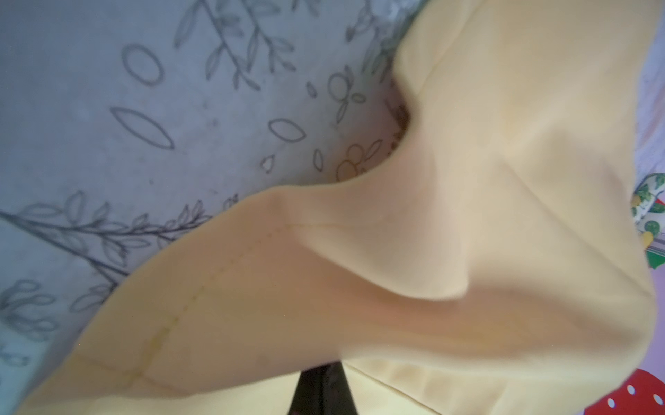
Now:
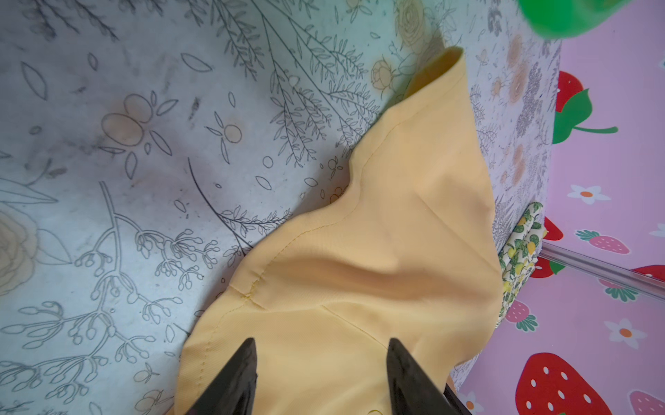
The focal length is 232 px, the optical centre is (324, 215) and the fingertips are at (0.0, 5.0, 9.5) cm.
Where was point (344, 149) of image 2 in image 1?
[368, 49]
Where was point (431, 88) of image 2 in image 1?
out of view
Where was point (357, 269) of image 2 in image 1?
[391, 295]
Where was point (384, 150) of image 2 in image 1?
[460, 61]
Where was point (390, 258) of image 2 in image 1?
[454, 273]
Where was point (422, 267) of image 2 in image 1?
[510, 283]
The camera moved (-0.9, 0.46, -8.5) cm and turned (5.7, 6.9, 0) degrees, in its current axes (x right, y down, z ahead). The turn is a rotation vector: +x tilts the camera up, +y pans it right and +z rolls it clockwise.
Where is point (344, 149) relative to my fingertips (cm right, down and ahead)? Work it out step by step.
In image 1: (368, 49)
Lens distortion: small
With the camera's turn undone = (368, 49) rotated by (-5.7, -6.9, 0) degrees = (338, 84)
Shift in y = 84 - 149 = -65 px
Pixels from centre = 84 - 215 = -131 px
Depth = (focal length × move down - pixels from centre × move ahead) / shift = (232 × 0.46 - (-131) × (-8.5)) / (-65) = (106.72 - 1113.5) / (-65) = -1006.78 / (-65) = 15.5 cm
Right of the camera ≈ 1.3 cm
Down from the camera ≈ -4.1 cm
From the fingertips = (right, down, depth) - fingertips = (1.3, -4.1, 15.5) - (0.0, 5.0, 9.5) = (1.3, -9.1, 6.0) cm
Between the fingers? no
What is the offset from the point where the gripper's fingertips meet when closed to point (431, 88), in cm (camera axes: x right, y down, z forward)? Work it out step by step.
In image 1: out of view, so can't triangulate
Estimated depth ≈ 16.3 cm
Right of the camera ≈ 7.5 cm
Down from the camera ≈ -8.4 cm
From the fingertips = (right, down, depth) - fingertips = (7.5, -8.4, 16.3) - (0.0, 5.0, 9.5) = (7.5, -13.4, 6.8) cm
Between the fingers? no
